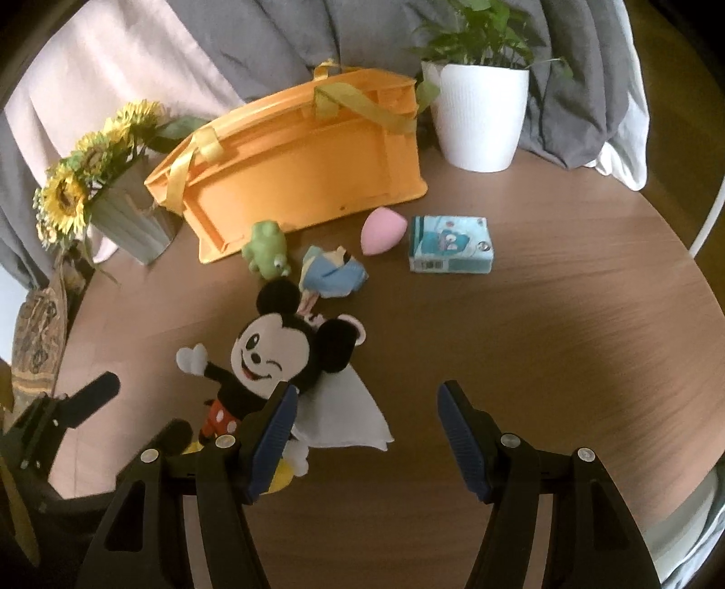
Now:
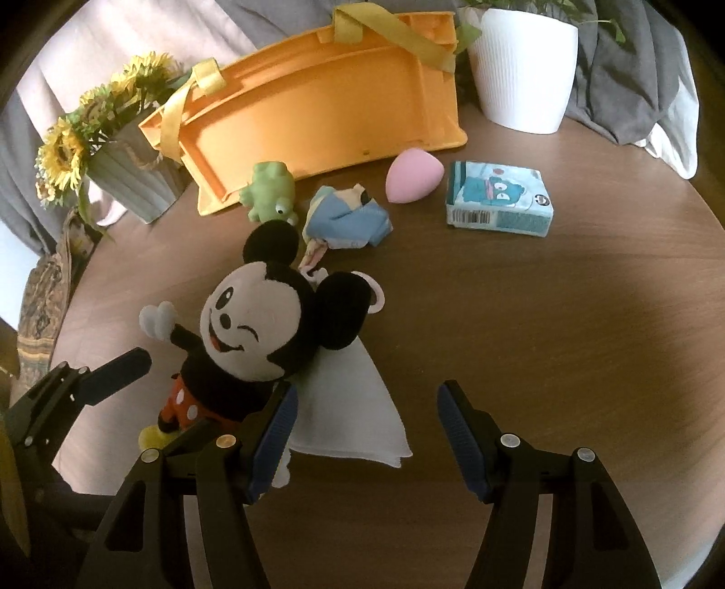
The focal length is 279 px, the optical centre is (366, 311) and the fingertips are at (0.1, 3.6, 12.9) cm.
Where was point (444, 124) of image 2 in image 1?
[407, 179]
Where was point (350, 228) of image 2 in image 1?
[337, 282]
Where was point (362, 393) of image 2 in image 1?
[354, 403]
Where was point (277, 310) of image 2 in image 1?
[293, 348]
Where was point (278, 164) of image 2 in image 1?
[272, 224]
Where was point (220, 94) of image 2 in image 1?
[219, 160]
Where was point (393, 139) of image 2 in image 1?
[365, 195]
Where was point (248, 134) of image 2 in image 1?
[243, 194]
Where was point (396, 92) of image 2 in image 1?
[366, 156]
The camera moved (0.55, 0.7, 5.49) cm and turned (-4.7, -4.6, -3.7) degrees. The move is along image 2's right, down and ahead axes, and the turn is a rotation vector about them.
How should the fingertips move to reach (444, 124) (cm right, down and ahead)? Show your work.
Same point in image 1: (407, 179)
Lens distortion: too large to triangulate
Depth by eye ≈ 19.8 cm
Right of the camera ≈ 6.9 cm
Down from the camera ≈ -16.5 cm
Offset = (right, down, depth) − fingertips = (6.9, -16.5, 19.8) − (0.1, 3.6, 12.9) = (6.8, -20.1, 6.9) cm
Between the fingers? no
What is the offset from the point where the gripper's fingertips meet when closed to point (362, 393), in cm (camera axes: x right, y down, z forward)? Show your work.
Same point in image 1: (354, 403)
Lens distortion: too large to triangulate
Depth by eye ≈ 11.7 cm
Right of the camera = (x − centre x) × depth ÷ focal length = (362 − 366) × 11.7 ÷ 279 = -0.2 cm
Down from the camera = (y − centre y) × depth ÷ focal length = (393 − 311) × 11.7 ÷ 279 = 3.4 cm
Offset = (right, down, depth) − fingertips = (-0.2, 3.4, 11.7) − (0.1, 3.6, 12.9) = (-0.3, -0.2, -1.2) cm
Between the fingers? yes
